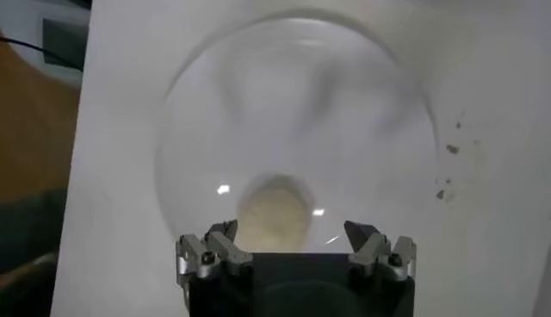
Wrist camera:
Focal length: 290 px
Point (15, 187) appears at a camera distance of 1.024 m.
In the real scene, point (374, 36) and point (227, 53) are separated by 0.170 m, point to point.
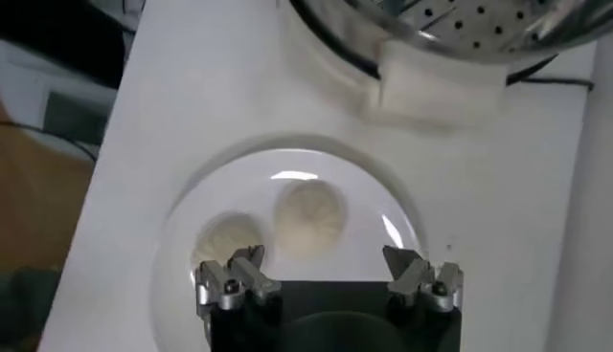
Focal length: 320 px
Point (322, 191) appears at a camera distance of 0.383 m.
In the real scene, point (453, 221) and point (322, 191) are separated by 0.173 m, point to point.
